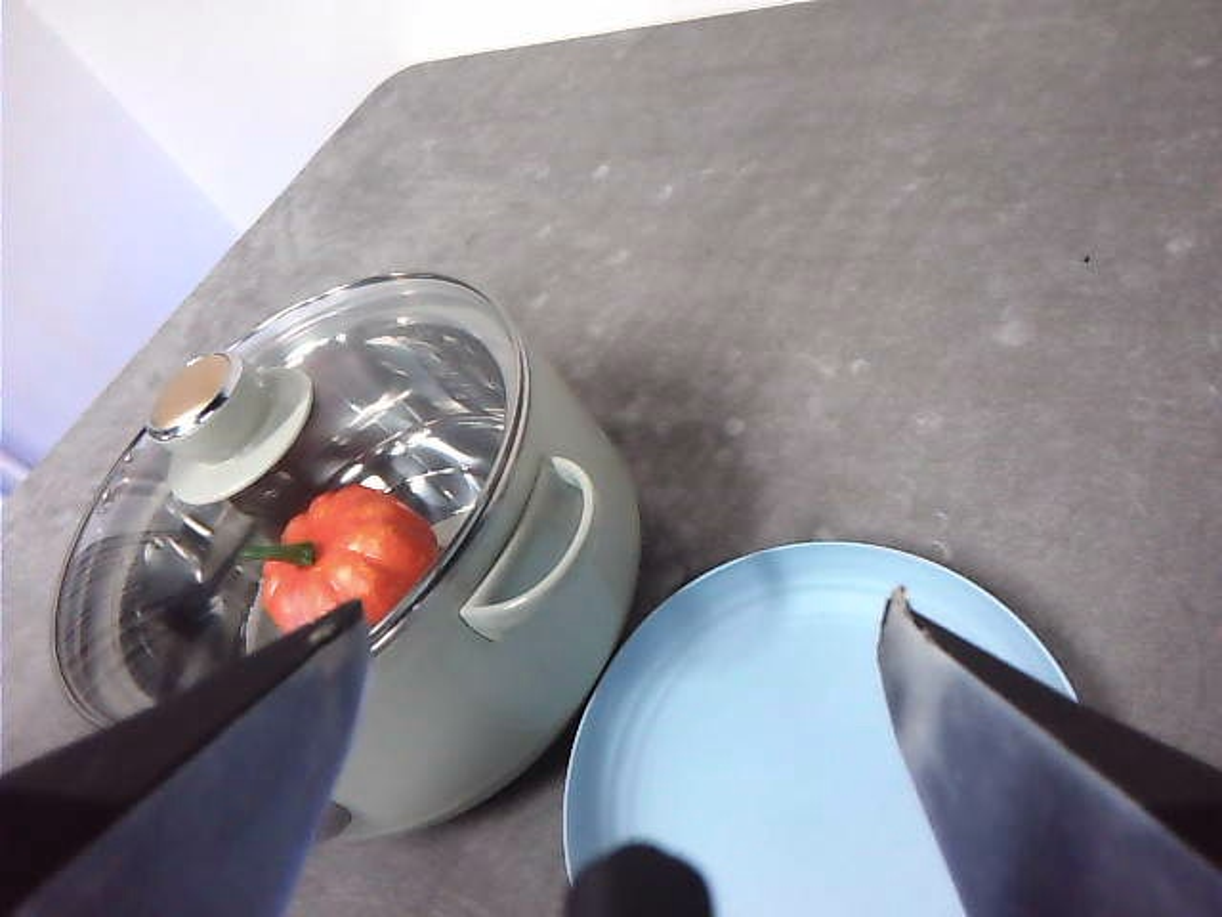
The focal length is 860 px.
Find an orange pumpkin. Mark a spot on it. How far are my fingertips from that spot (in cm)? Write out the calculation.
Where the fingertips would meet: at (625, 622), depth ≈ 13.4 cm
Orange pumpkin: at (354, 543), depth ≈ 38.1 cm
Forward = object depth - fingertip depth = 38.1 - 13.4 = 24.7 cm
Right of the fingertips ≈ -12.0 cm
Down from the fingertips ≈ 1.3 cm
Straight-line distance = √(forward² + right² + down²) = √(24.7² + (-12.0)² + 1.3²) = 27.5 cm
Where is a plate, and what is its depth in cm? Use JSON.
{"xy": [820, 746], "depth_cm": 34.9}
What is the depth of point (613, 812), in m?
0.362
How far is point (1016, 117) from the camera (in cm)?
51.5
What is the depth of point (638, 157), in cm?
66.5
